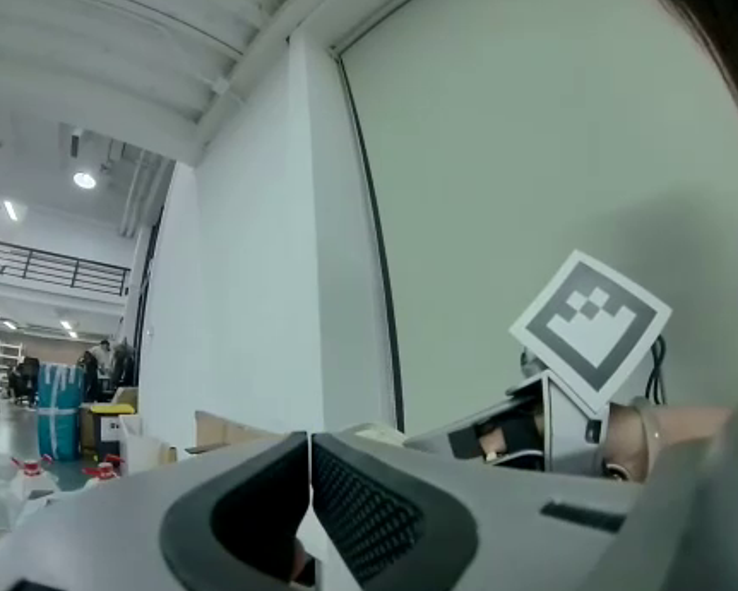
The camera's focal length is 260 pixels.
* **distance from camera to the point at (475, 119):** 64.8 centimeters
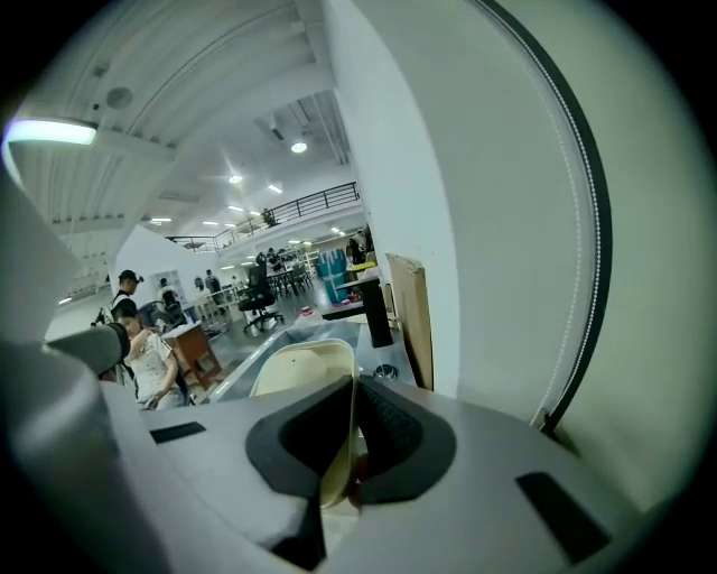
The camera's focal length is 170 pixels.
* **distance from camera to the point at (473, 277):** 12.4 centimeters
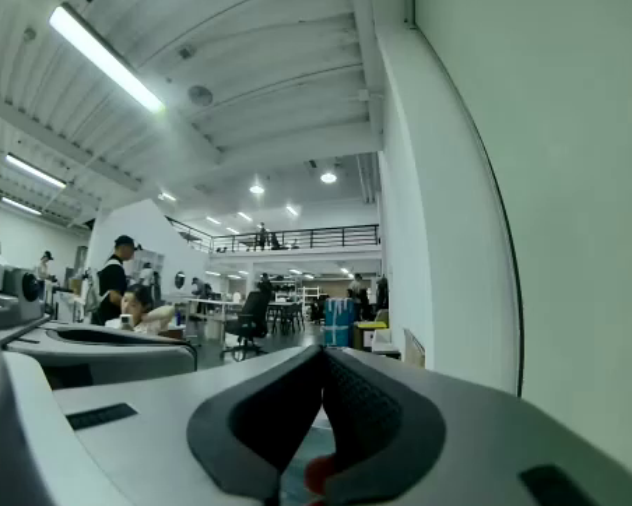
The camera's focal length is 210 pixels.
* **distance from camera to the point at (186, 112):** 172.1 centimeters
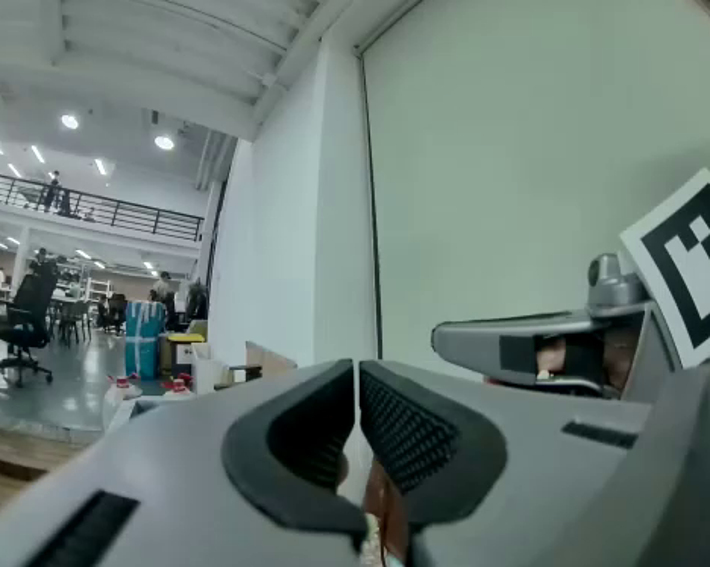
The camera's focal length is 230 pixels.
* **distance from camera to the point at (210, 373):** 150.8 centimeters
